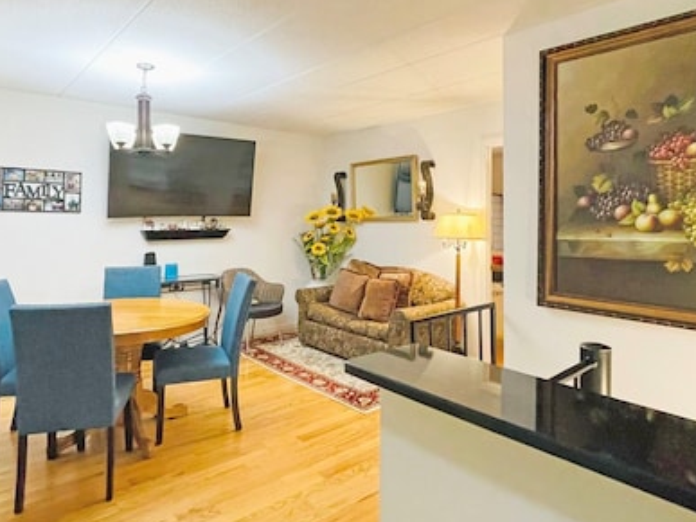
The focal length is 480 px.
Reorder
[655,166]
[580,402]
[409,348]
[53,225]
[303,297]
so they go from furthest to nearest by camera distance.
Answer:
[303,297] → [53,225] → [655,166] → [409,348] → [580,402]

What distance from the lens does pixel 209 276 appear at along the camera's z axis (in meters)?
4.98

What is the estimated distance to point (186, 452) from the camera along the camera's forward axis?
2830mm

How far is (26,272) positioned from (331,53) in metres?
3.13

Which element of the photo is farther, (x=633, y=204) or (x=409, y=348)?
(x=633, y=204)

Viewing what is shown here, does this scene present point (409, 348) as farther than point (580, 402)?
Yes

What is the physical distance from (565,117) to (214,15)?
1.82 meters

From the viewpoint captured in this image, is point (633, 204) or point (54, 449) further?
point (54, 449)

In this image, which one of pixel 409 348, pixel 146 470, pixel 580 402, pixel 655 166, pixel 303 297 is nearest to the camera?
pixel 580 402

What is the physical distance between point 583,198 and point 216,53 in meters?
2.21

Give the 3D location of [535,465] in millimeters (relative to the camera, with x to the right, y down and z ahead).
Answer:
(307, 332, 842)

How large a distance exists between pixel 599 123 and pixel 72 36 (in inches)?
111

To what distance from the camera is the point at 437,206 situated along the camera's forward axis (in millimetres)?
4622

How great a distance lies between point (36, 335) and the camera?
2156 millimetres

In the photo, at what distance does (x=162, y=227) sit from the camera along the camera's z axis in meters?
4.75

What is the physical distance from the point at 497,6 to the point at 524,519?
2.15 m

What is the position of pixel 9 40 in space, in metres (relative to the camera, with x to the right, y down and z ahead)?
(-1.94, -1.27, 2.62)

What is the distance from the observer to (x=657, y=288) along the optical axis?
7.09 ft

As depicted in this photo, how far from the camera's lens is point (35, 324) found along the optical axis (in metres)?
2.14

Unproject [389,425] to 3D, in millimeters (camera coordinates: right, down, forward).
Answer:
(90, 358, 1115)

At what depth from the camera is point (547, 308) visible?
8.37 feet

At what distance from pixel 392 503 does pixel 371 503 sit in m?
1.40

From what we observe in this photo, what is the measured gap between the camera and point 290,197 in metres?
5.67
